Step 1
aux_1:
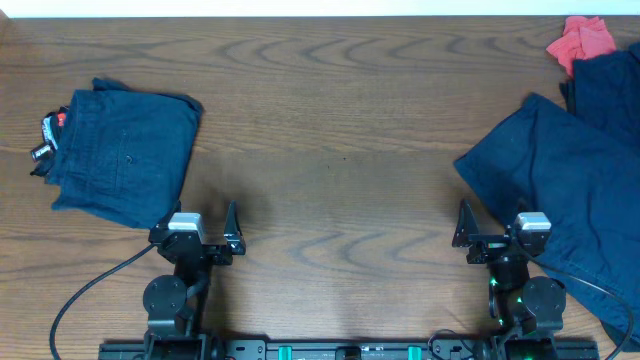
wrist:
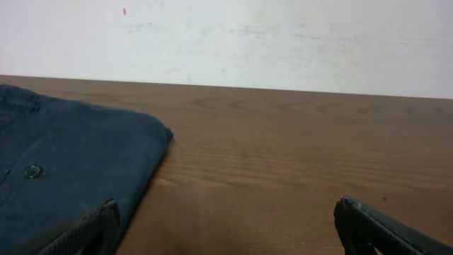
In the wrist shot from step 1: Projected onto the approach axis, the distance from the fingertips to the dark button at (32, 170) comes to 13 centimetres.
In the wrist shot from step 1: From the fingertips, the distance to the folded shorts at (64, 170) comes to 25 centimetres.
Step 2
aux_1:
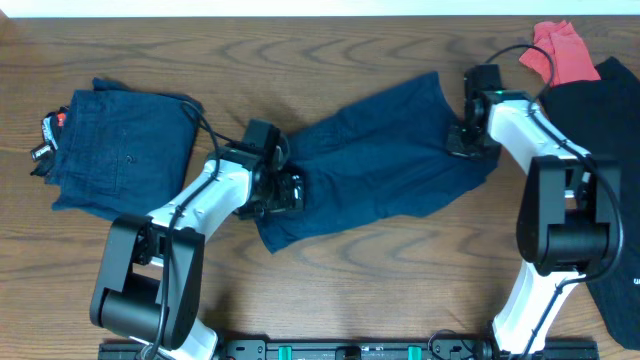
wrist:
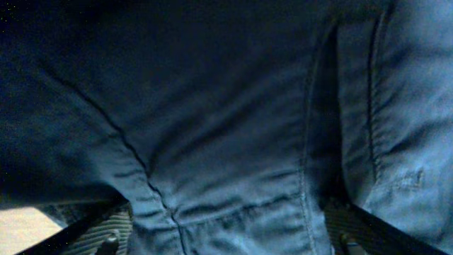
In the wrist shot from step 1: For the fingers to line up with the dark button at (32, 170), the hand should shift 22 centimetres to the left.
